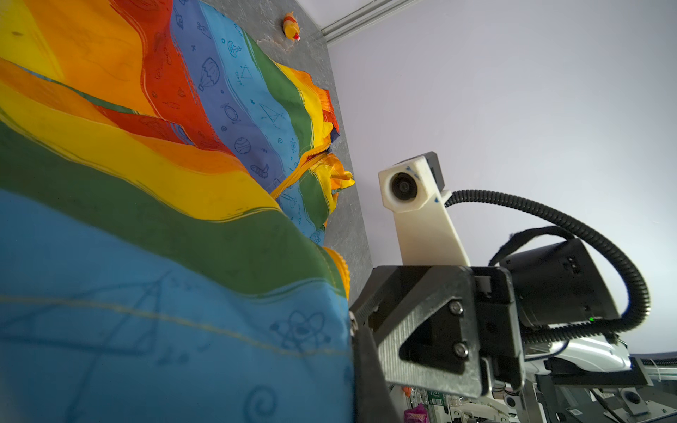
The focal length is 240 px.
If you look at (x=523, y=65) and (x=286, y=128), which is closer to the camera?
(x=286, y=128)

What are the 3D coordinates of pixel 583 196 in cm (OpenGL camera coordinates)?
(62.1, 2.9, -61.0)

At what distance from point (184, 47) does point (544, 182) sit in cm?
80.2

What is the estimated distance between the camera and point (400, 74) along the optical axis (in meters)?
0.702

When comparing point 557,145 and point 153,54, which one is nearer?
point 153,54

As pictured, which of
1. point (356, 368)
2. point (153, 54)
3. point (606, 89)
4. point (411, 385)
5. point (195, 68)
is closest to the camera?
point (356, 368)

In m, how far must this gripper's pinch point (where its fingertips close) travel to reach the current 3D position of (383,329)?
0.020

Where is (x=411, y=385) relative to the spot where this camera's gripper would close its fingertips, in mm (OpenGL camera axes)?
(30, -18, -6)

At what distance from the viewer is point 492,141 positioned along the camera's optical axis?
655 mm

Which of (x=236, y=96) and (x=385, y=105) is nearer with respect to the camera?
(x=236, y=96)

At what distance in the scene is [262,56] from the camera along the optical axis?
0.985 ft

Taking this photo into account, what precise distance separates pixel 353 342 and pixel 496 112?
2.482 feet

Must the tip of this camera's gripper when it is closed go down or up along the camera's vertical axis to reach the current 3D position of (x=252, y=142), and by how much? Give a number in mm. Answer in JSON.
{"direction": "up", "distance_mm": 123}

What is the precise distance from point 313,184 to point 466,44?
0.593 metres

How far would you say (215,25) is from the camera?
0.777 ft

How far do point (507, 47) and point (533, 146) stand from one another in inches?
9.85

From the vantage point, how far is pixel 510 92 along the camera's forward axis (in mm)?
629

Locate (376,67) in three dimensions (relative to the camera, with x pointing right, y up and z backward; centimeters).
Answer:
(10.6, 39.5, -71.8)

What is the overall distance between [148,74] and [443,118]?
675 millimetres

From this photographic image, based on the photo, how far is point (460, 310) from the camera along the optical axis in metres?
0.118

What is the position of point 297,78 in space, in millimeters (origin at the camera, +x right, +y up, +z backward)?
(-70, 194, -382)

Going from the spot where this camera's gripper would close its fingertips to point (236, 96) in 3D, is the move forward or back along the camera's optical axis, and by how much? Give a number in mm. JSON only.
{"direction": "forward", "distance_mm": 166}

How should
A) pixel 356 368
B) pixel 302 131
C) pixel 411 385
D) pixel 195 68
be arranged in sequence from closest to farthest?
pixel 356 368, pixel 411 385, pixel 195 68, pixel 302 131

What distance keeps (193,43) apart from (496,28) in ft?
2.397

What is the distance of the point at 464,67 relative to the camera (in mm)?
653

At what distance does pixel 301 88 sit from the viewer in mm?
369

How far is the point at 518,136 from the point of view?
636mm
